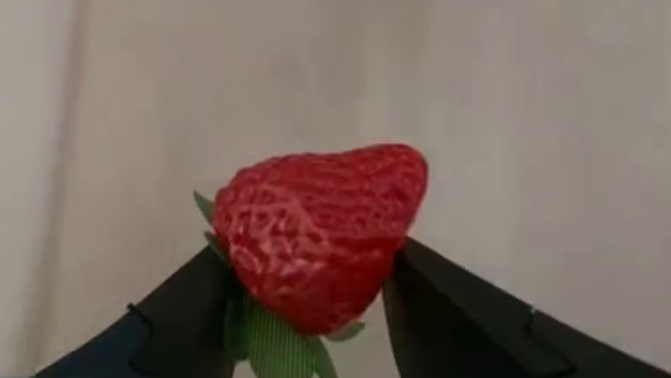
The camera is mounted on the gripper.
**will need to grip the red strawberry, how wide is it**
Roughly 2.9 cm.

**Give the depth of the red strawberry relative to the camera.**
Roughly 8.9 cm.

